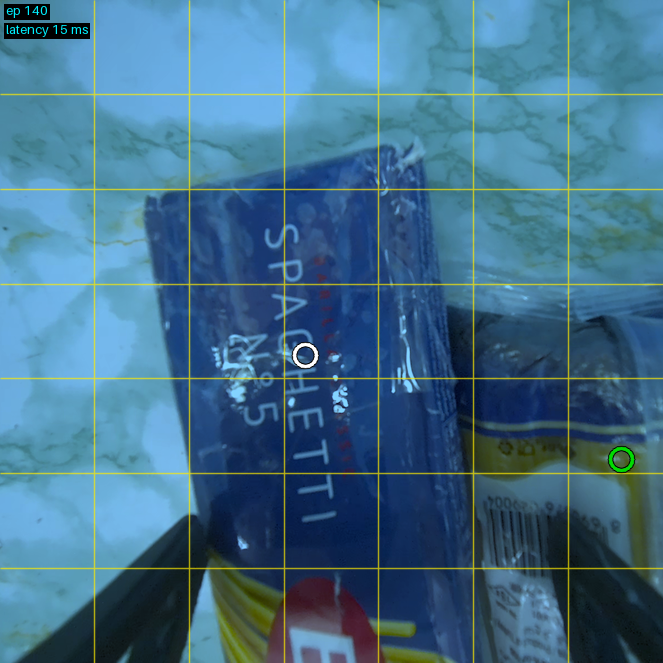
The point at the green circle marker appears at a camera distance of 8.8 centimetres.
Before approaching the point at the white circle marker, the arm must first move 1.5 centimetres to the left and 3.9 centimetres up.
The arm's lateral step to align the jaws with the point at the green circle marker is 5.9 centimetres to the right.
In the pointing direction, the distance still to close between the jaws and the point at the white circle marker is 1.7 centimetres.
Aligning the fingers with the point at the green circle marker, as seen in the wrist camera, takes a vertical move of 2.0 centimetres up.
